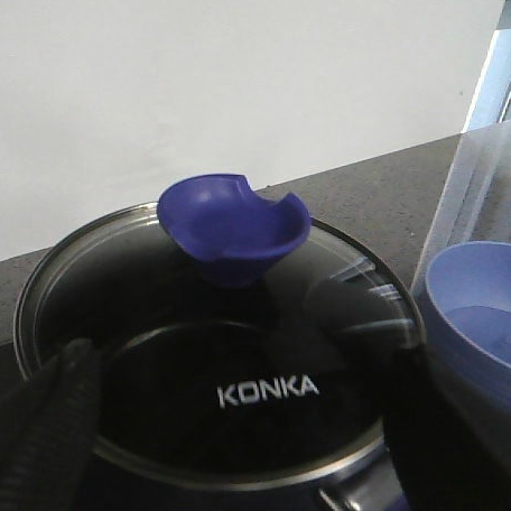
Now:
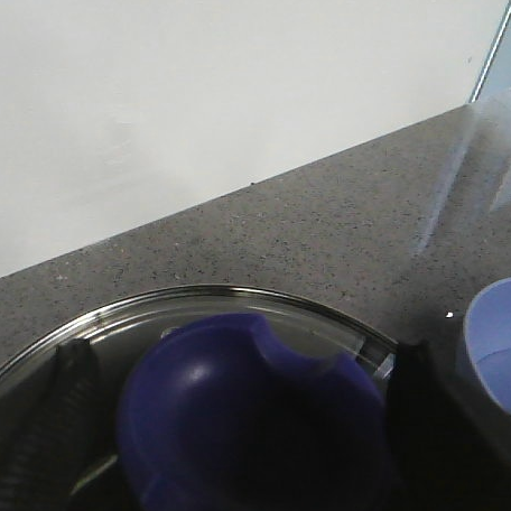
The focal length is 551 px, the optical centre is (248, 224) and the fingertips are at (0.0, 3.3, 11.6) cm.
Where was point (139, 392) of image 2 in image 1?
[168, 199]
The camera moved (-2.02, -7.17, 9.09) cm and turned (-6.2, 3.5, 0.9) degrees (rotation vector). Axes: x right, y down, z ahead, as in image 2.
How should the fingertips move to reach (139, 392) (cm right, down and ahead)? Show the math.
Match in image 1: (168, 199)
Lens distortion: small
With the camera's turn undone = (168, 199) rotated by (6.2, -3.5, -0.9) degrees = (131, 140)
Disparity in y = 140 - 392 = -252 px
Pixels from centre = 140 - 224 = -84 px
Depth = (focal length * move down - pixels from centre * move ahead) / disparity = (551 * (-7.17) - (-84) * 9.09) / (-252) = (-3950.67 - (-763.56)) / (-252) = -3187.11 / (-252) = 12.6 cm
Right of the camera = (x - centre x) * depth / focal length = (139 - 248) * 12.6 / 551 = -2.5 cm
Down from the camera = (y - centre y) * depth / focal length = (392 - 224) * 12.6 / 551 = 3.8 cm
Offset = (right, down, depth) - fingertips = (-2.5, 3.8, 12.6) - (0.0, 3.3, 11.6) = (-2.5, 0.5, 1.0) cm
Between the fingers? maybe
